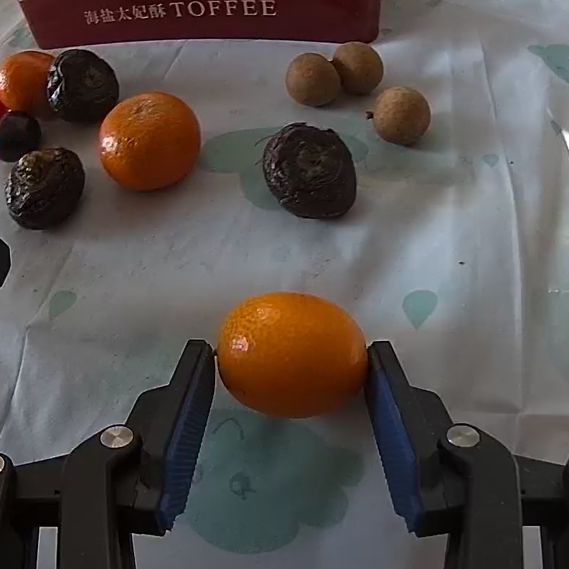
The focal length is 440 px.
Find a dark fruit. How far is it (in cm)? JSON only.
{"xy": [308, 165], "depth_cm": 15.1}
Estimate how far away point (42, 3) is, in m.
0.219
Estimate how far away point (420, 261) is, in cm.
14.8
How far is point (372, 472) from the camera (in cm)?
11.2
